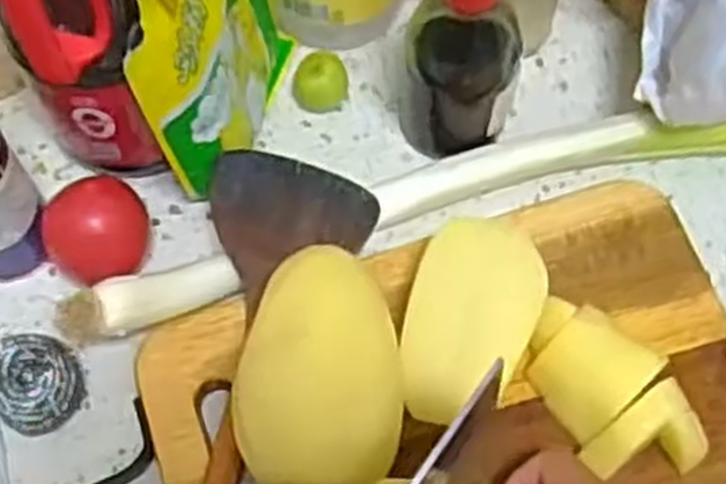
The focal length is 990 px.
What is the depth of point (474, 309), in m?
0.47
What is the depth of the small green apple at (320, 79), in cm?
58.2
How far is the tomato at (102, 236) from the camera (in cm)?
53.7
